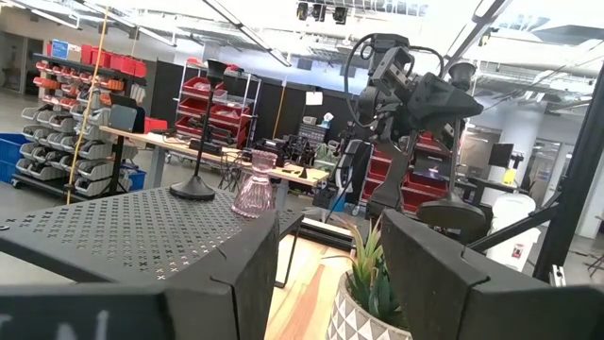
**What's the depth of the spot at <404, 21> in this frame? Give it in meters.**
3.561 meters.

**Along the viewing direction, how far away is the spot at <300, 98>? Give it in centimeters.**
485.6 centimeters.

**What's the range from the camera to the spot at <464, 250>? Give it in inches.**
2.8 inches.

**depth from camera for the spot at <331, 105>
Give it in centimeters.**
477.9 centimeters.

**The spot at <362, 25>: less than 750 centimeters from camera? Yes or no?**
Yes.

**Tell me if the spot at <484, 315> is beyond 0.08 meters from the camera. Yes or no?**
No.

